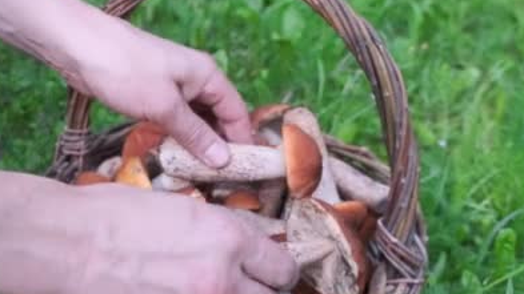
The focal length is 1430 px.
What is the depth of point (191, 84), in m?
1.118
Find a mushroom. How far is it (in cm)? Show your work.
Location: (252, 162)
Opposite edges: (159, 162), (320, 162)
Span in the image = 320 - 159 = 161 px
Physical span: about 13.0 cm
Depth = focal length * physical span / span in the image = 1430 * 13.0 / 161 = 115.5 cm
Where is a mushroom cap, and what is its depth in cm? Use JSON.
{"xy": [326, 244], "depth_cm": 109.8}
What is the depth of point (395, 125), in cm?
106.7
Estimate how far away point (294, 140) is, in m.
1.134
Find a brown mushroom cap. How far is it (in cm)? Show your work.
Location: (300, 161)
Opposite edges: (295, 125), (307, 196)
Span in the image = sqrt((307 - 295)^2 + (196 - 125)^2) = 72 px
Physical span: about 5.7 cm
Depth = focal length * physical span / span in the image = 1430 * 5.7 / 72 = 113.2 cm
